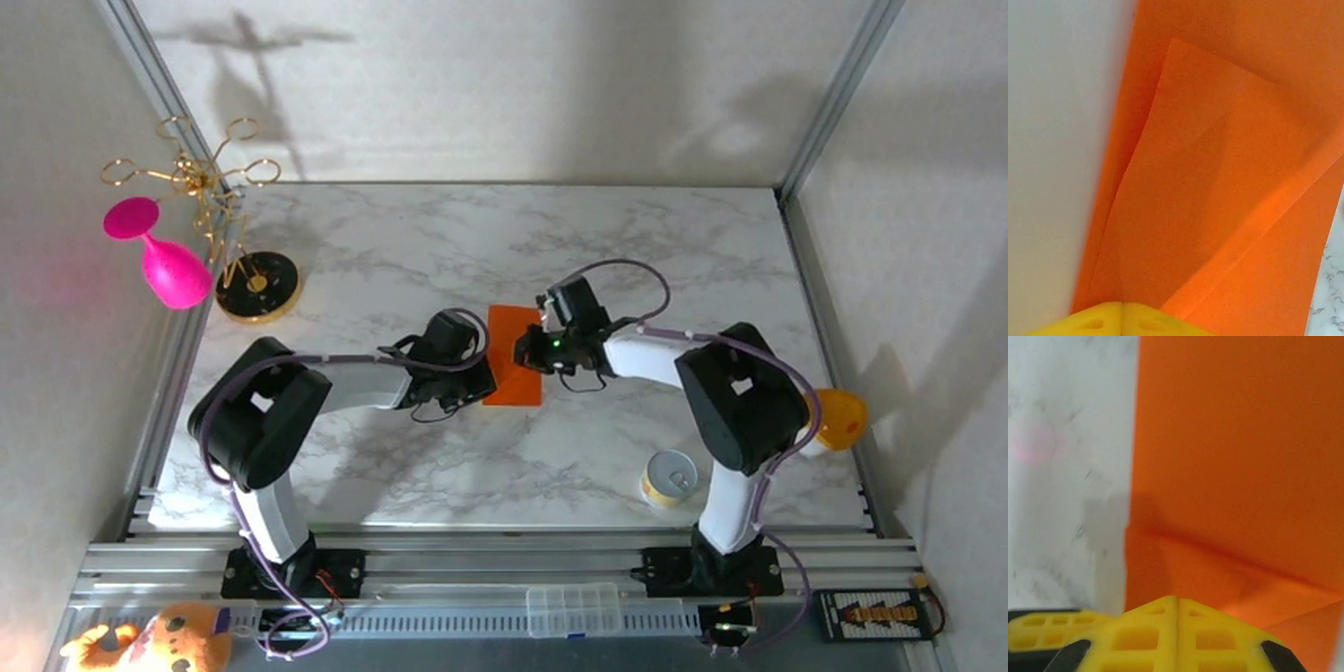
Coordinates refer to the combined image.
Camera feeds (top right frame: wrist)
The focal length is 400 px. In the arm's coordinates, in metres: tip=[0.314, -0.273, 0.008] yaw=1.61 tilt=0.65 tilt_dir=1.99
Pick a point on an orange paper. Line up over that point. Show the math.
Orange paper: pixel (1271, 81)
Spot straight below the gripper: (1121, 325)
Error right in the picture: about 0.044 m
Error up in the picture: about 0.056 m
Picture right, in the arm's axes = (cos(yaw), sin(yaw)) = (cos(1.61), sin(1.61)) = (-0.039, 0.999)
Picture up, in the arm's axes = (-sin(yaw), cos(yaw)) = (-0.999, -0.039)
Move = error right * picture right + error up * picture up = 0.044 * (-0.039, 0.999) + 0.056 * (-0.999, -0.039) = (-0.058, 0.042) m
Goal = tip + move = (0.314, -0.273) + (-0.058, 0.042) = (0.256, -0.231) m
Distance to move = sqrt((-0.058)^2 + 0.042^2) = 0.072 m
Lined up before moving (within 0.02 m)? 0.072 >= 0.02, so no
